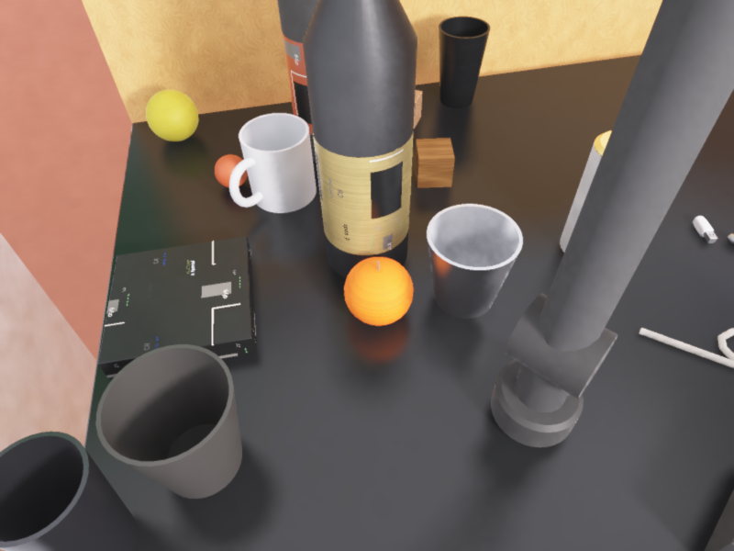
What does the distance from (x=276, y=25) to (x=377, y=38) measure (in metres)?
0.435

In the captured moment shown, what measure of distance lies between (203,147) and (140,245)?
0.623 feet

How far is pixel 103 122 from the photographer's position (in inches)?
98.28

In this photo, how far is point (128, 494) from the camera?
16.02 inches

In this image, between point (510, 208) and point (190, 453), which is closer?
point (190, 453)

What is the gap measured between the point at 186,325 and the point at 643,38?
2.837ft

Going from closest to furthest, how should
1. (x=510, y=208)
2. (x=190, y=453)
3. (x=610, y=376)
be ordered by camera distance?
(x=190, y=453)
(x=610, y=376)
(x=510, y=208)

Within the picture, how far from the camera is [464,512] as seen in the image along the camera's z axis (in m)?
0.392

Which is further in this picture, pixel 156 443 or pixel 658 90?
pixel 156 443

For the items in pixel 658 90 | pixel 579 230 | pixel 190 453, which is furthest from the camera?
pixel 190 453

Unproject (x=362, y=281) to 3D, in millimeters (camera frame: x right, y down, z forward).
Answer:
(-4, 5, 472)

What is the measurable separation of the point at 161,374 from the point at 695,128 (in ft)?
1.195

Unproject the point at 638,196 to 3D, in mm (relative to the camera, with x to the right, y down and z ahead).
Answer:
(131, -38, 255)

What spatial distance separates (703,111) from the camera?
0.221m

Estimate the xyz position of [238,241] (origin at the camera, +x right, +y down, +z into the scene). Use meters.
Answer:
(-0.136, -0.035, 0.555)

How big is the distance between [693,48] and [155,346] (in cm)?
43.9

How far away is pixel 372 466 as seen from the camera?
0.417 m

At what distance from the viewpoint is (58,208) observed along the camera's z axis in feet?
6.850

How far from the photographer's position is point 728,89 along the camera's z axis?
21.7cm

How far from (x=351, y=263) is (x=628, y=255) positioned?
0.956 ft

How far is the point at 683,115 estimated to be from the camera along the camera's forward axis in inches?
8.77

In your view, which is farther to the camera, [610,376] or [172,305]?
[172,305]

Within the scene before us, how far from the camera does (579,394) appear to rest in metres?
0.349
